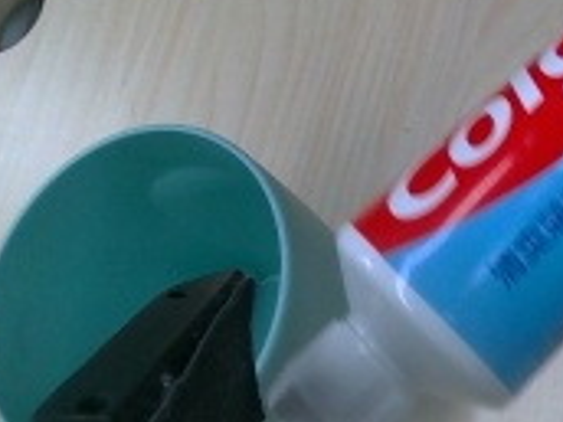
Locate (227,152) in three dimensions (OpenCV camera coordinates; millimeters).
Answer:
(-12, -14, 182)

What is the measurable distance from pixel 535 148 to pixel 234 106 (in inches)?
9.42

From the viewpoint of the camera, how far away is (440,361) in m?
0.09

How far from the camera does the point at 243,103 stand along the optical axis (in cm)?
31.9

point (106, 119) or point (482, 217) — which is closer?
point (482, 217)

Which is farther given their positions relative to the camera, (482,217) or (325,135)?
(325,135)

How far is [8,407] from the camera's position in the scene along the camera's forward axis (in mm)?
188

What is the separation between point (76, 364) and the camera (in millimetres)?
213

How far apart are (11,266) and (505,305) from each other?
15.1 centimetres

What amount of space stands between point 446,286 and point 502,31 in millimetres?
209

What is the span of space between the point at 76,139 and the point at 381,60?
15.0cm

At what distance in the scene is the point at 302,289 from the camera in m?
0.17

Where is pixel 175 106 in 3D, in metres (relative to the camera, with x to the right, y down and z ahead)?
(-0.045, -0.046, 0.337)

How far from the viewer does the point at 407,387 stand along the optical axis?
10.1cm

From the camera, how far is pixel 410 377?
3.91 inches

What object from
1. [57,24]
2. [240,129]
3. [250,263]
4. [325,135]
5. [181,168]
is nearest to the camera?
[181,168]

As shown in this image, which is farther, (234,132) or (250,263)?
(234,132)

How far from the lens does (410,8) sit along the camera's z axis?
0.967 feet

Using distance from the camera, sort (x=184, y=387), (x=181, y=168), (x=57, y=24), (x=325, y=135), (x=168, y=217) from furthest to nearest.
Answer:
1. (x=57, y=24)
2. (x=325, y=135)
3. (x=168, y=217)
4. (x=181, y=168)
5. (x=184, y=387)

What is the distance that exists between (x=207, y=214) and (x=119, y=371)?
0.503ft

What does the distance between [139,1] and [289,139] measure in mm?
120

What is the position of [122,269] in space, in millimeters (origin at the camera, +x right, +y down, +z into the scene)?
(-46, 18, 229)

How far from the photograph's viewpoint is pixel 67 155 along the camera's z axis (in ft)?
1.17
